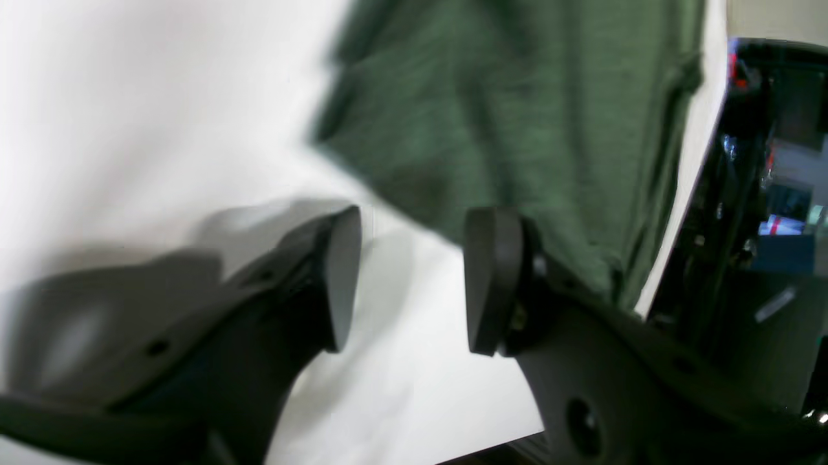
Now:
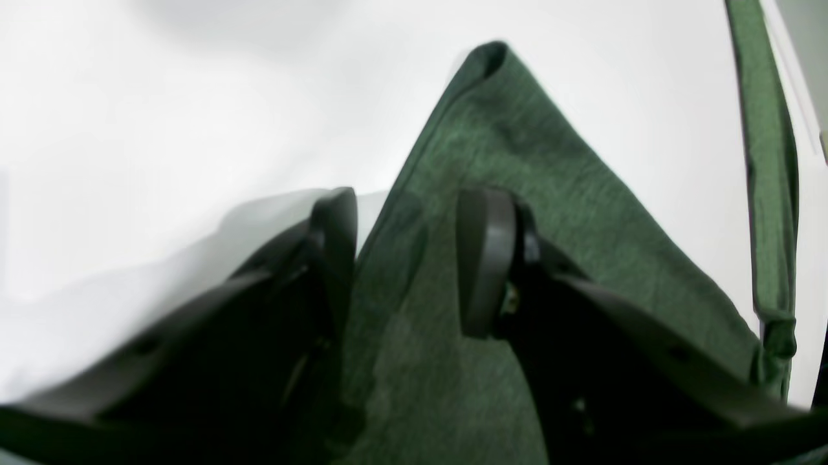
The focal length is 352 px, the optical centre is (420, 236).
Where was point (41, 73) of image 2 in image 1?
out of view
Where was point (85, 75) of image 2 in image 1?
out of view
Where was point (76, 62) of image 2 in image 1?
out of view
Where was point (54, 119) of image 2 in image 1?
out of view
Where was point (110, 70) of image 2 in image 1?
out of view
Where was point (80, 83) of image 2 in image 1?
out of view
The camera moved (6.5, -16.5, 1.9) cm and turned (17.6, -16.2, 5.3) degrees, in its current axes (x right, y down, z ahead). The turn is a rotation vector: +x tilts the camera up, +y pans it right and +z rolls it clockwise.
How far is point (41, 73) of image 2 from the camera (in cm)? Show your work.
Same point in image 1: out of view, so can't triangulate
Depth by eye ~ 8.9 cm
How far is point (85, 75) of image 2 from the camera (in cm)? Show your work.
Same point in image 1: out of view, so can't triangulate
Depth by eye ~ 9.3 cm
